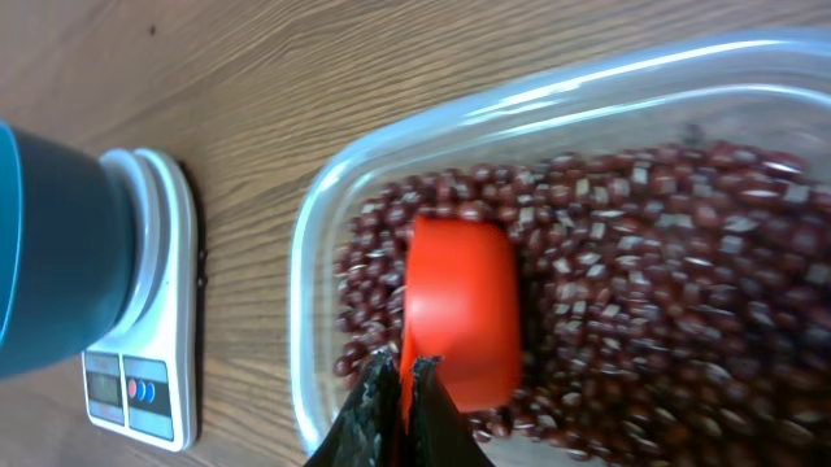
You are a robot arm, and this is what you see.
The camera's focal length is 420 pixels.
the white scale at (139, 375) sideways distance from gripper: Left: 20 cm.
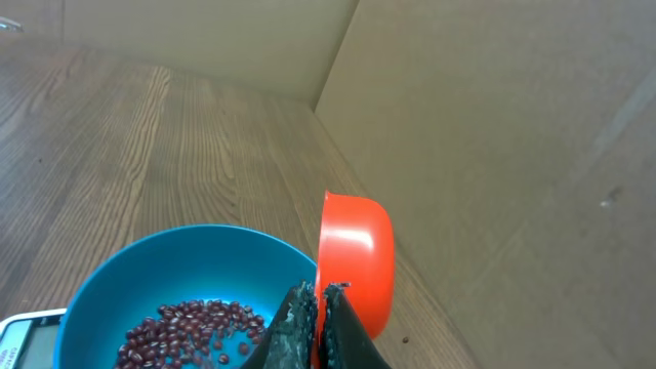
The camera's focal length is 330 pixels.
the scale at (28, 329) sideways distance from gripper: Left: 21 cm.
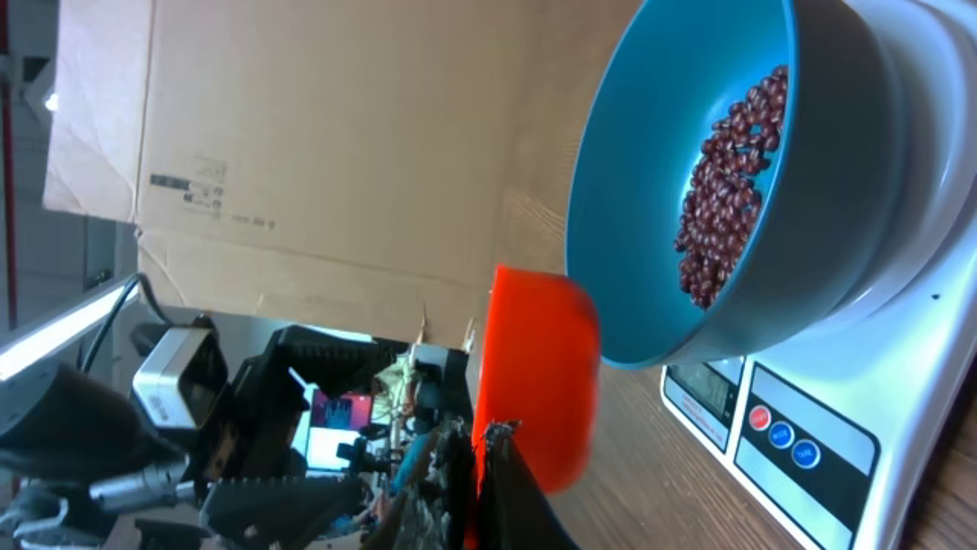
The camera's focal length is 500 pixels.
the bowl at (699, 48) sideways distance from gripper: Right: 10 cm.
